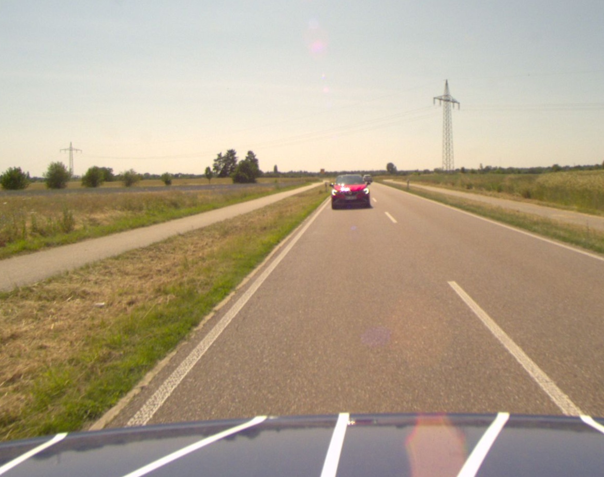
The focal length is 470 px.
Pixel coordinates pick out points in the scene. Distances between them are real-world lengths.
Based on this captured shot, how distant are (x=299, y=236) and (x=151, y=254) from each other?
383 centimetres

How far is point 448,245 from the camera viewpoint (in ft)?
34.7

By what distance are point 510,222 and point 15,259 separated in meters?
13.5

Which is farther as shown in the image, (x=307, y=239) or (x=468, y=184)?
(x=468, y=184)

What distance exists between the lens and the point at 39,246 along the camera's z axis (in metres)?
13.5

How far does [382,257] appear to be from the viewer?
932cm

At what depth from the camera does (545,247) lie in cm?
972

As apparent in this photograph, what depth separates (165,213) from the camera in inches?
858

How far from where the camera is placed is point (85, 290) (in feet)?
27.9

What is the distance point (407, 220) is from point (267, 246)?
6639 millimetres

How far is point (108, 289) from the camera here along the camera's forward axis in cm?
857

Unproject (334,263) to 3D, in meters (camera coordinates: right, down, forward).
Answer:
(0.67, 0.45, 9.00)

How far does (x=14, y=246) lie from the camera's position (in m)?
13.5

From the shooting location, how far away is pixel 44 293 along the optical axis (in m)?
8.31

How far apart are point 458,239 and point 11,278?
9.58m

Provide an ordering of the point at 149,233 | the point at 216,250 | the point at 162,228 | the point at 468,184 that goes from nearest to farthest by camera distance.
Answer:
the point at 216,250 → the point at 149,233 → the point at 162,228 → the point at 468,184

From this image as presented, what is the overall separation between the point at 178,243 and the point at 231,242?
4.79 feet

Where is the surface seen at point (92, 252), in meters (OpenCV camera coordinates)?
(-5.36, 0.29, 12.99)

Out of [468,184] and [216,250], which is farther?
[468,184]

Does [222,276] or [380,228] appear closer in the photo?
[222,276]

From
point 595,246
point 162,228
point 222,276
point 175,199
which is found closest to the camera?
point 222,276

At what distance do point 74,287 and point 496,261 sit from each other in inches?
287

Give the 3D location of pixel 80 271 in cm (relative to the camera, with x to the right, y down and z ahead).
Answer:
(-439, 60, 1014)
